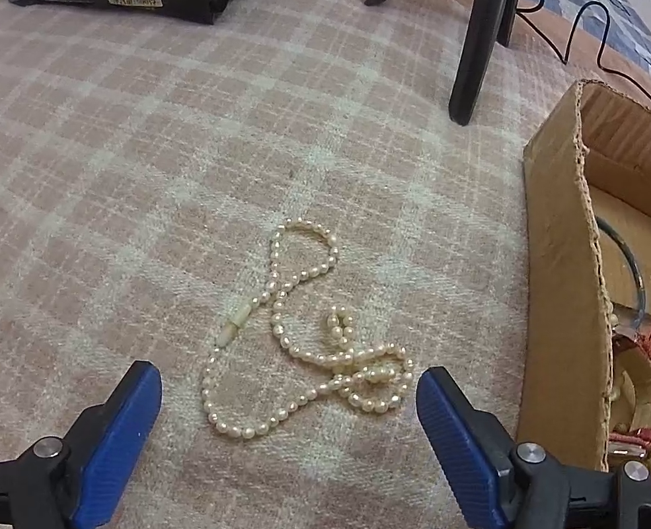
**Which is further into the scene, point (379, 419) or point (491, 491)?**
In terms of distance to the camera, between point (379, 419) and point (491, 491) the larger belongs to point (379, 419).

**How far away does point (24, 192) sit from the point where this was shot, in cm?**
Measured from the camera, point (24, 192) is 15.1 centimetres away.

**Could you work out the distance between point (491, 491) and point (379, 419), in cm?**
The real-world distance between point (491, 491) and point (379, 419) is approximately 7.1 centimetres.

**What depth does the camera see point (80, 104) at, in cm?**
The z-distance from the camera to point (80, 104) is 17.9 centimetres.

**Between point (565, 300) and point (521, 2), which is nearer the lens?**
Measured from the camera, the closer of point (521, 2) and point (565, 300) is point (565, 300).

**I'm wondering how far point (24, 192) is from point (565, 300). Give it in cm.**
Point (565, 300) and point (24, 192) are 23.2 centimetres apart.

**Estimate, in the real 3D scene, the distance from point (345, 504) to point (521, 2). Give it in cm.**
Point (345, 504) and point (521, 2) sit about 45.4 centimetres from each other.

